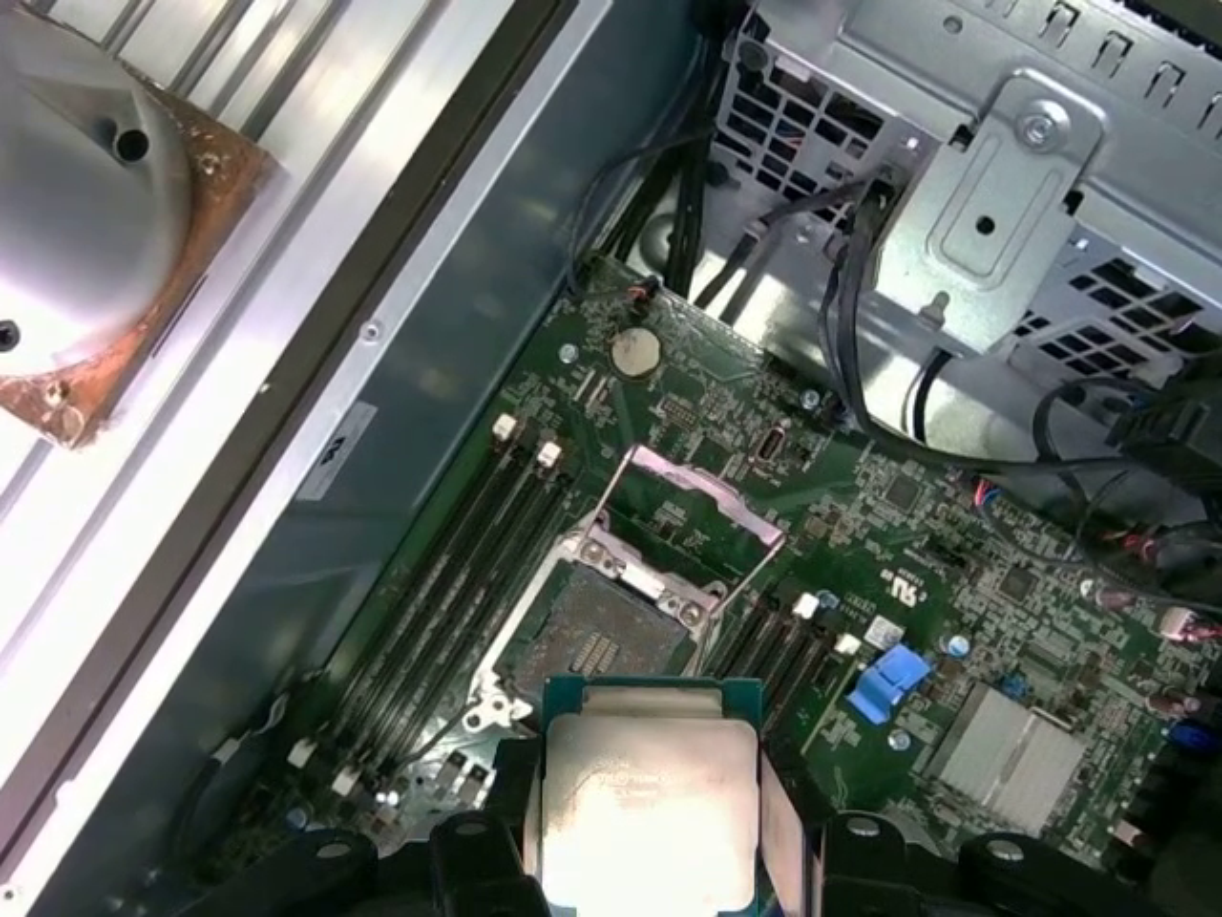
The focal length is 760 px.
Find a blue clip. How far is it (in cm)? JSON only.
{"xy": [898, 673], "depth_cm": 29.8}
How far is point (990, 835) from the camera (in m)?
0.104
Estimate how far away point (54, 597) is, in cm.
32.8
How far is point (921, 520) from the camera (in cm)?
30.7
